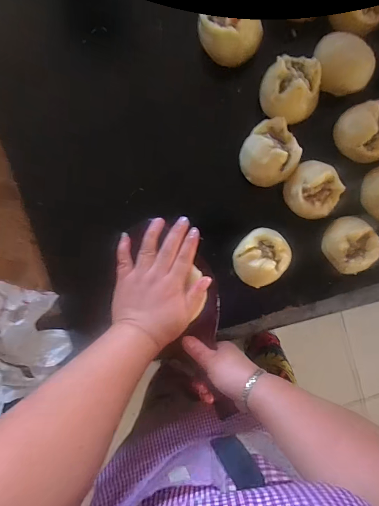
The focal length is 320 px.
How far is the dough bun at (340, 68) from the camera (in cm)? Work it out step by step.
Edge pixels: (342, 32), (342, 96)
Actual span ≈ 8.3 cm
Apparent span = 96 - 32 = 64 px
Distance from the camera = focal length · actual span / apparent span = 320 · 8.3 / 64 = 41.5 cm
